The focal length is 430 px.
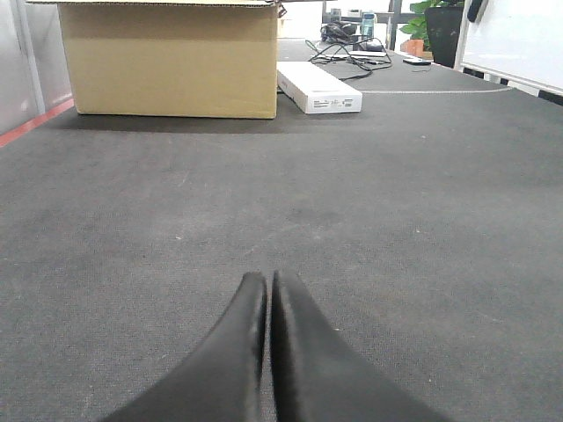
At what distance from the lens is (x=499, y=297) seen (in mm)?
402

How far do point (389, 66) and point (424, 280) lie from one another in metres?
1.571

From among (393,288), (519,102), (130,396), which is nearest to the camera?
(130,396)

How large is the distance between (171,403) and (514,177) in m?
0.736

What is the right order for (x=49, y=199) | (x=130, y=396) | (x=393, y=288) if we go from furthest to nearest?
(x=49, y=199), (x=393, y=288), (x=130, y=396)

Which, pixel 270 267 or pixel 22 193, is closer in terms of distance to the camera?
pixel 270 267

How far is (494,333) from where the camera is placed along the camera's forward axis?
36.0 centimetres

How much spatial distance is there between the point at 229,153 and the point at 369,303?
0.449 metres

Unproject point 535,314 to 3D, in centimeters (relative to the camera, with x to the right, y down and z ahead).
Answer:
(22.8, 10.6, 38.2)

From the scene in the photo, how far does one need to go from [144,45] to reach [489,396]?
0.876 m

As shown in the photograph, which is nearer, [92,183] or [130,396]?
[130,396]

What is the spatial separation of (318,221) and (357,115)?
57.7 centimetres

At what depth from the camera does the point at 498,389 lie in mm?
308

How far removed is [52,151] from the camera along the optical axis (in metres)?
0.765

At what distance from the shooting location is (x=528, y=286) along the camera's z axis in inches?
16.50

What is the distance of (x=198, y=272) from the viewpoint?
431 millimetres

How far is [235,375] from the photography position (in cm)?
6.9

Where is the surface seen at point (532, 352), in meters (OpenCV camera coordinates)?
(0.202, 0.125, 0.341)

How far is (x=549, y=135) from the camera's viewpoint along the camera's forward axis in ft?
2.957

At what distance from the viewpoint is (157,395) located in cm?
6.4

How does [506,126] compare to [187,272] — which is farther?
[506,126]

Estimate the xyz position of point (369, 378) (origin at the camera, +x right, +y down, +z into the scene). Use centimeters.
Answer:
(1.5, 3.0, 7.0)
